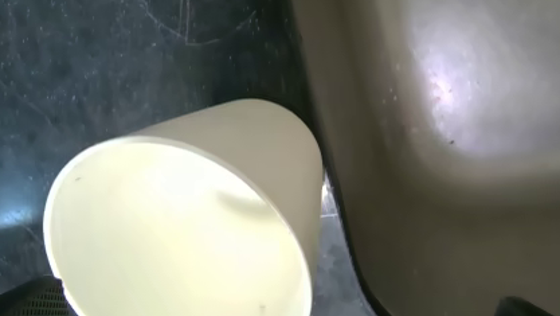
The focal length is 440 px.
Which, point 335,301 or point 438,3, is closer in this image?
point 335,301

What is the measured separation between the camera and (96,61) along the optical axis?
19.3 centimetres

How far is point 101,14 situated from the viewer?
0.18m

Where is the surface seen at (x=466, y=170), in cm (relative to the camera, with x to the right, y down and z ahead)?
(14.6, 0.9, 34.3)

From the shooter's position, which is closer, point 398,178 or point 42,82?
point 42,82

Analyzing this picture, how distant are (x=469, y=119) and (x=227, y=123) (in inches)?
10.25

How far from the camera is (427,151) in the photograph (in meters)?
0.34

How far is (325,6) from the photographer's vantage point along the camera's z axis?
0.742ft

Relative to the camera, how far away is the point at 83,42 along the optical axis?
0.19m

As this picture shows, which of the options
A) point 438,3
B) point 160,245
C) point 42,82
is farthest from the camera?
point 438,3

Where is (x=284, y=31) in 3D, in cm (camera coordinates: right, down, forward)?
(0.2, -4.9, 16.9)

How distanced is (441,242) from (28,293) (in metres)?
0.27

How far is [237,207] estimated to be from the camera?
18.4 centimetres

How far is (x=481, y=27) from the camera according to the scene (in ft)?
1.02

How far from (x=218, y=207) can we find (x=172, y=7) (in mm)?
83

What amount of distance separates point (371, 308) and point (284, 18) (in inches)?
5.44

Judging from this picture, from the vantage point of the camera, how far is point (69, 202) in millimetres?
125

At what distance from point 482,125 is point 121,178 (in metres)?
0.29

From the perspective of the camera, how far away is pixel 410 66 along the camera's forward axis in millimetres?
327

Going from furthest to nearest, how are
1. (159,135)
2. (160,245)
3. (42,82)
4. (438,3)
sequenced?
(438,3), (42,82), (160,245), (159,135)

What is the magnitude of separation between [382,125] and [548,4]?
5.45 inches

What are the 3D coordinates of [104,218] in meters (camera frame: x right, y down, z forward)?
(-0.056, 0.019, 0.139)
